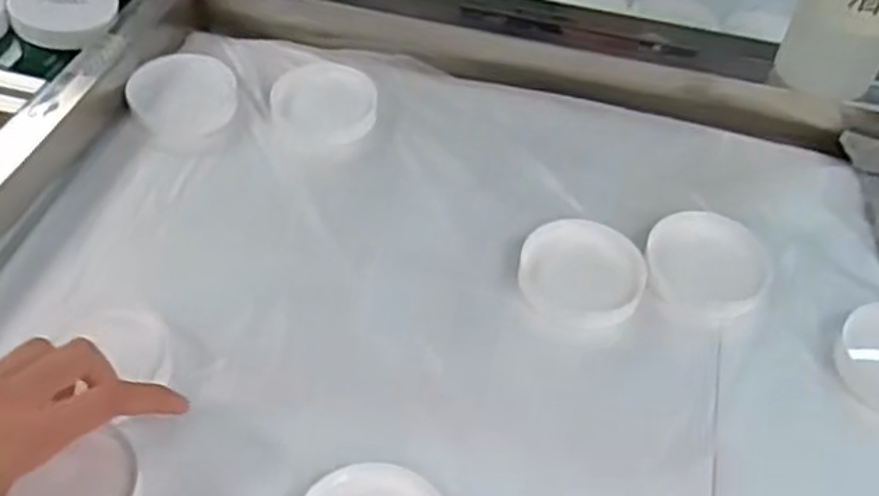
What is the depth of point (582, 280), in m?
0.533
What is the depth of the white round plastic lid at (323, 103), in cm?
65.1
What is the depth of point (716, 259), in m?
0.549
